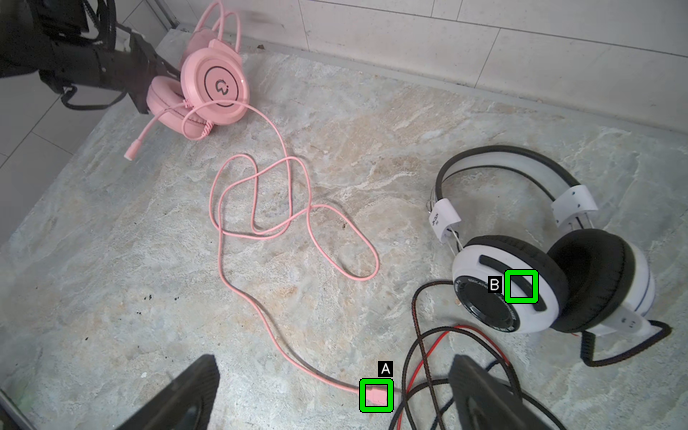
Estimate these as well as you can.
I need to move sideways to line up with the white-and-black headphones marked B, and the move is seventeen centimetres right.
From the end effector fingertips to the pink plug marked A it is twenty-four centimetres.
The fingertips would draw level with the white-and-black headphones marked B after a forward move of eleven centimetres.
